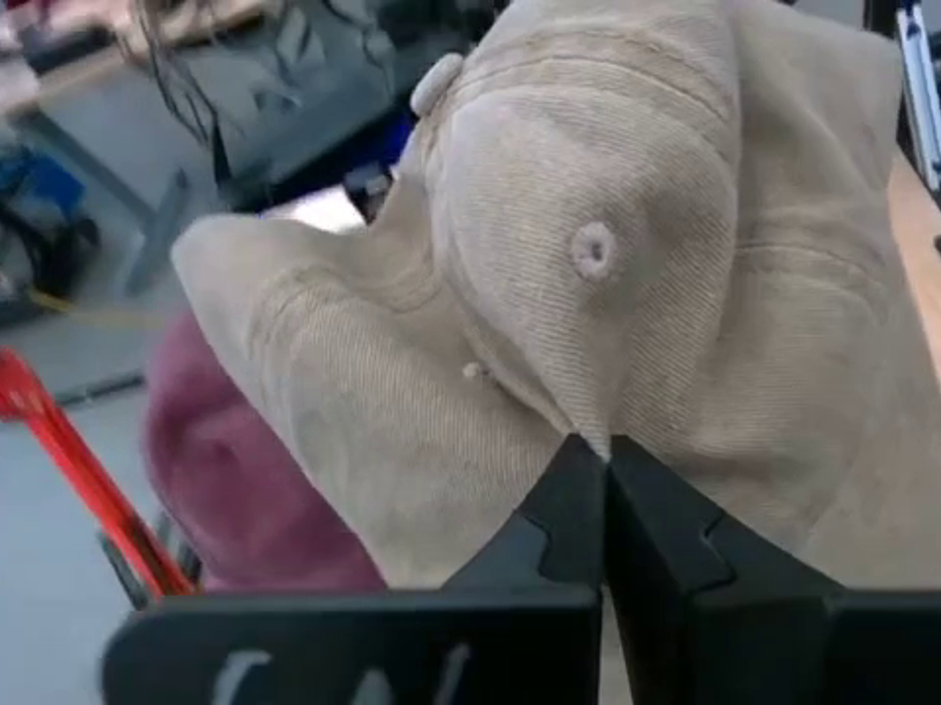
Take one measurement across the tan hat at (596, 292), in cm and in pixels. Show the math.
True size ≈ 16.7 cm
Edge pixels: (189, 292), (908, 292)
Size in the image = 908 - 189 = 719 px
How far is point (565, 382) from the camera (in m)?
0.109
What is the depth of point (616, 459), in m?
0.094
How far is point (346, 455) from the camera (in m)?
0.131
